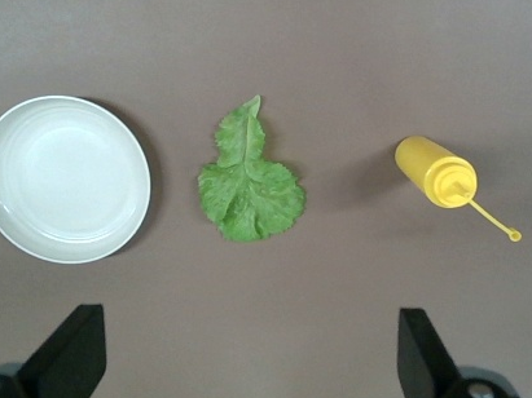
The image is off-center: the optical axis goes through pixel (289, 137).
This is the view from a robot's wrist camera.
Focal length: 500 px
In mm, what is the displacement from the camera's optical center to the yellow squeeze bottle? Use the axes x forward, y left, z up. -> 437, -135, -33
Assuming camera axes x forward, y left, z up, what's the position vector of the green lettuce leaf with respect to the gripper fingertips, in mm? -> 416, 31, -9
